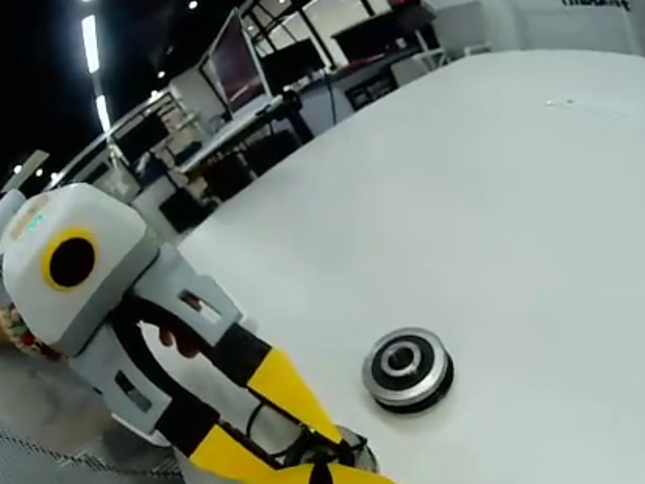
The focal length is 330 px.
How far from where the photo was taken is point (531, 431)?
0.10 m

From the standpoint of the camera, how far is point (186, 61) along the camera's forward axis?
4.33 metres

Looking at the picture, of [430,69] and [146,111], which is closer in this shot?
[430,69]

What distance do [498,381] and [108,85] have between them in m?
5.07

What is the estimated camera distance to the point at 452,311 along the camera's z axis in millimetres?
177

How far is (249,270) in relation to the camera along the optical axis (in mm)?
334

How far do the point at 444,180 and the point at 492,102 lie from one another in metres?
0.26

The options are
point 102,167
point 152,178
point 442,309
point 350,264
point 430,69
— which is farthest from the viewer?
point 102,167

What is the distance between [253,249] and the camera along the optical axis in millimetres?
370

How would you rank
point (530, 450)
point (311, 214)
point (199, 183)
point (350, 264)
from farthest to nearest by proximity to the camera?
point (199, 183) > point (311, 214) > point (350, 264) > point (530, 450)

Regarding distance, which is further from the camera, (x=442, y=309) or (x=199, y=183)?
(x=199, y=183)

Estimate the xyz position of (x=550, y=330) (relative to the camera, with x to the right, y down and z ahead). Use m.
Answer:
(0.117, 0.039, 0.135)

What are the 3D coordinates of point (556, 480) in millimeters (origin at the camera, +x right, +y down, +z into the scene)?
(95, 88, 79)

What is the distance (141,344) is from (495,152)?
1.142 feet

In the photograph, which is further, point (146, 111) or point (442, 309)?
point (146, 111)

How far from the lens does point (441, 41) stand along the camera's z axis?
6.474 feet

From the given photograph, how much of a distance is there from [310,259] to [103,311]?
18.9 centimetres

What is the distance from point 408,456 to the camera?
121 mm

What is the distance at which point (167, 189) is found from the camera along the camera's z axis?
3457mm

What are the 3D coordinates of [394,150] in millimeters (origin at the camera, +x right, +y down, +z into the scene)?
(93, -122, 417)

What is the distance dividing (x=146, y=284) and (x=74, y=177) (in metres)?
5.79

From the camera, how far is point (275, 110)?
68.3 centimetres

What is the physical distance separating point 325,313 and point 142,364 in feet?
0.42
